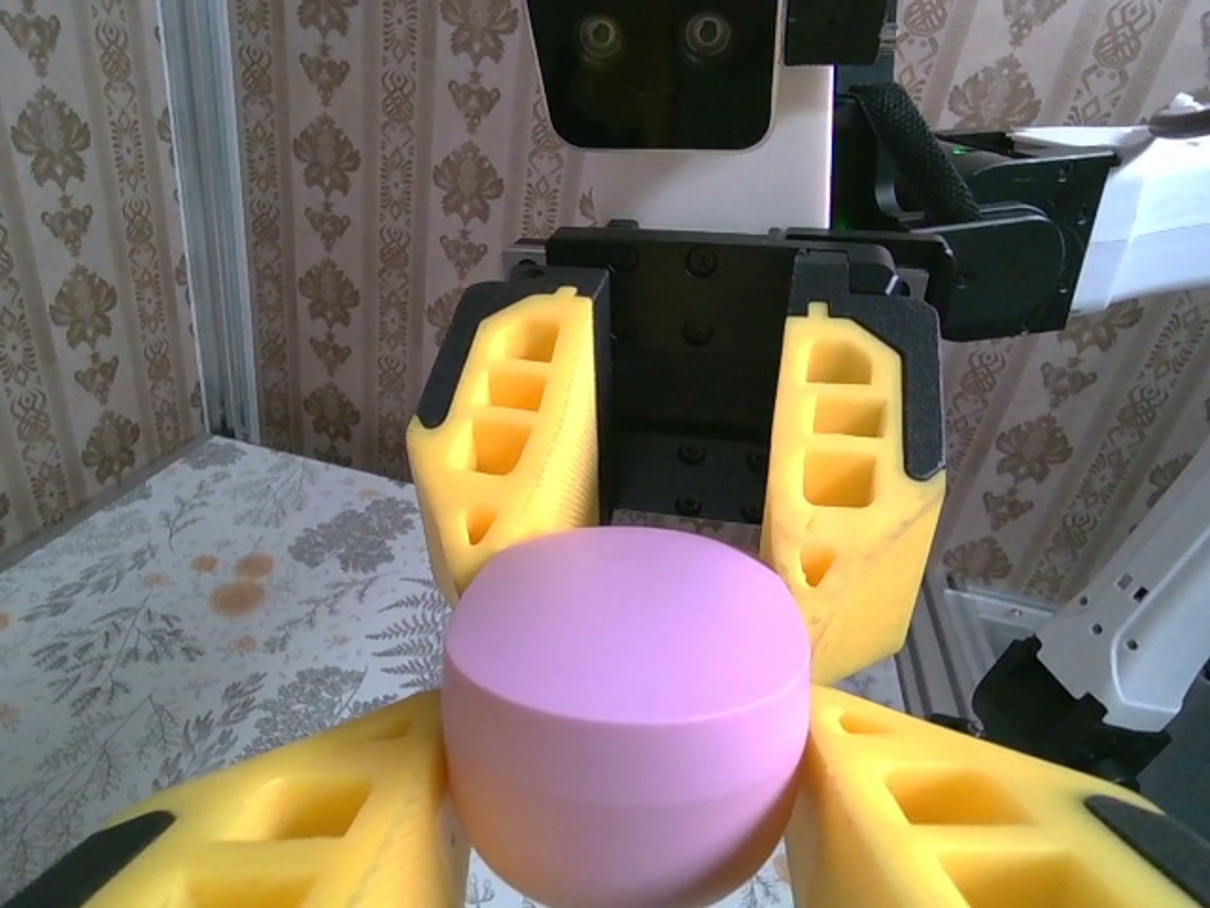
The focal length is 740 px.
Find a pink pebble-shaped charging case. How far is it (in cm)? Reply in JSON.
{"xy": [628, 663], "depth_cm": 7.1}
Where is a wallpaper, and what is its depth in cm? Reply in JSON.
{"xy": [99, 364], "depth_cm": 65.4}
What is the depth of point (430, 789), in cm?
7.2
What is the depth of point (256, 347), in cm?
79.9
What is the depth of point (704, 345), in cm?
15.8
